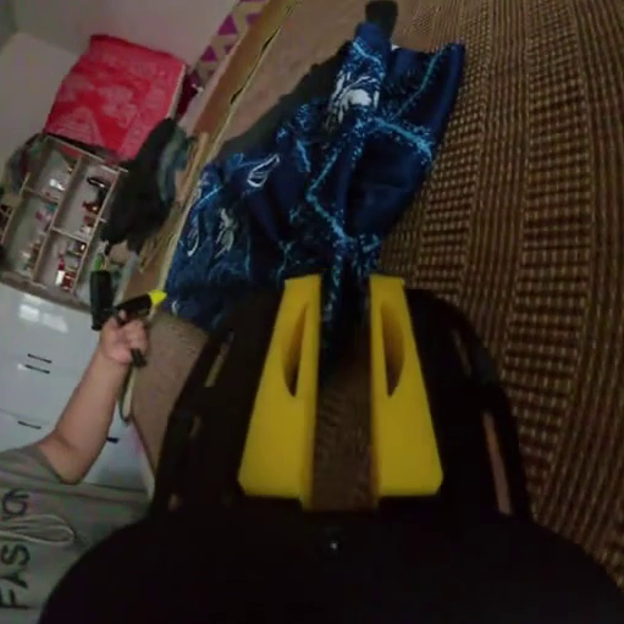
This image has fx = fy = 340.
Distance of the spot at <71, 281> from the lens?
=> About 3.17 meters.
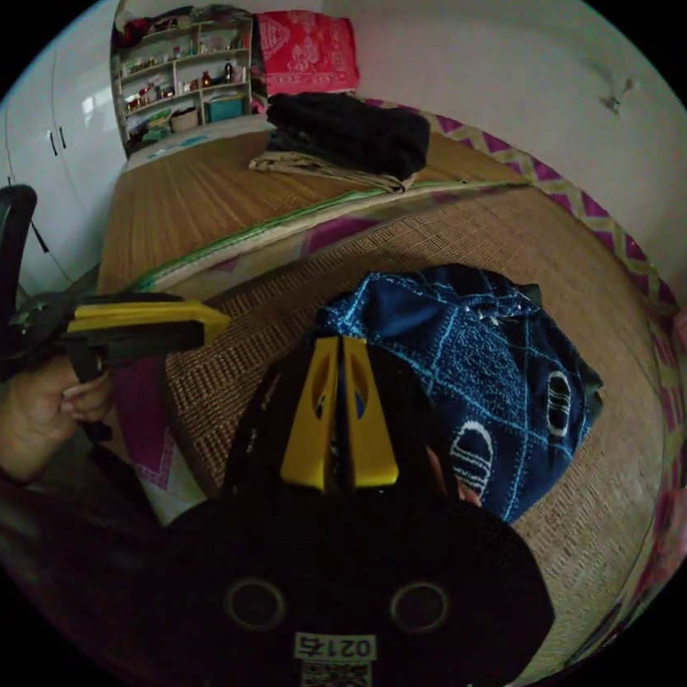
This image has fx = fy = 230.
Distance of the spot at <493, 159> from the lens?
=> About 1.30 meters.
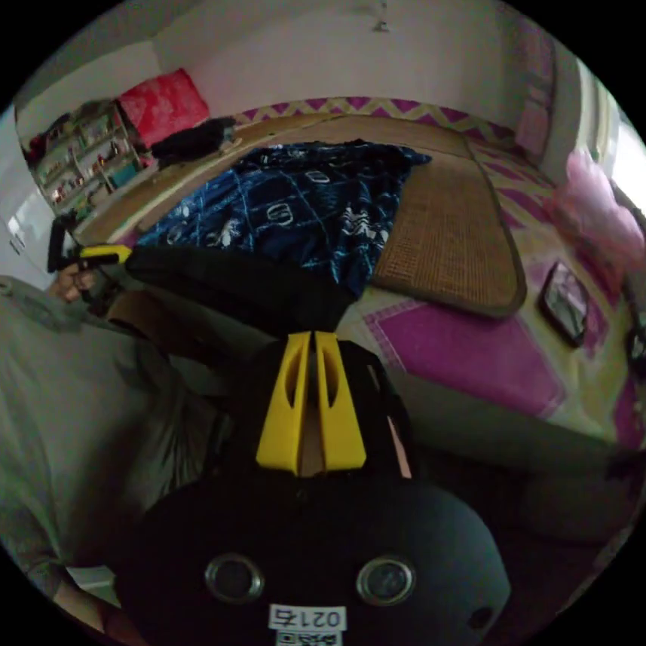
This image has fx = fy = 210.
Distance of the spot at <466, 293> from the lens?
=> About 0.31 meters.
